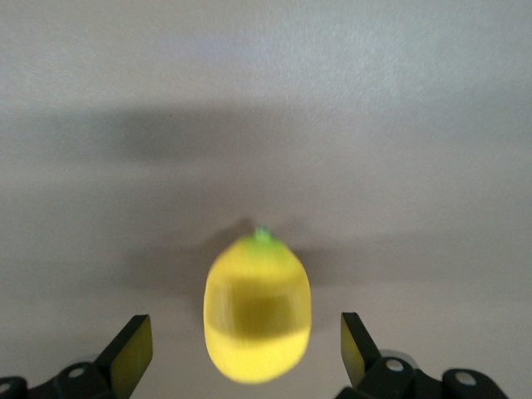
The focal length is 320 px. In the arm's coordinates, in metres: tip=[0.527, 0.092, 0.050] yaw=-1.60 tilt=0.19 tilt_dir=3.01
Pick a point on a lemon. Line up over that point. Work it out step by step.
Lemon: pixel (257, 305)
Where the gripper would land: (246, 317)
Gap right in the image: about 0.007 m
Gap up in the image: about 0.013 m
Image right, in the arm's axes = (cos(yaw), sin(yaw)) = (cos(-1.60), sin(-1.60)) = (-0.029, -1.000)
Image up, in the arm's axes = (-sin(yaw), cos(yaw)) = (1.000, -0.029)
Move = gap right * image right + gap up * image up = 0.007 * (-0.029, -1.000) + 0.013 * (1.000, -0.029) = (0.013, -0.007) m
New position = tip + move = (0.527, 0.092) + (0.013, -0.007) = (0.540, 0.085) m
Length of the move = sqrt(0.013^2 + (-0.007)^2) = 0.015 m
Lined up to begin with (within 0.02 m)? 0.015 < 0.02, so yes
